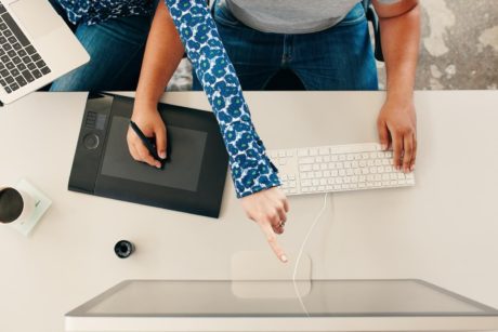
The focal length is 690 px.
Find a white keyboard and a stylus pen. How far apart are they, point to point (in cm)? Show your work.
White keyboard: pixel (337, 169), depth ≈ 174.5 cm
Stylus pen: pixel (147, 143), depth ≈ 169.5 cm
Offset in the image plane ≈ 47.8 cm
Depth offset = 174.5 − 169.5 = 5.0 cm
Total distance = √(offset in the image plane² + depth offset²) = √(47.8² + 5.0²) = 48.1 cm
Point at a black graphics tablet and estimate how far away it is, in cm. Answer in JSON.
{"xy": [143, 180], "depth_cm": 173.2}
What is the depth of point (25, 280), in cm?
172.3
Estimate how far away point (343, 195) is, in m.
1.759
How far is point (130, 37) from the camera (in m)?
2.009
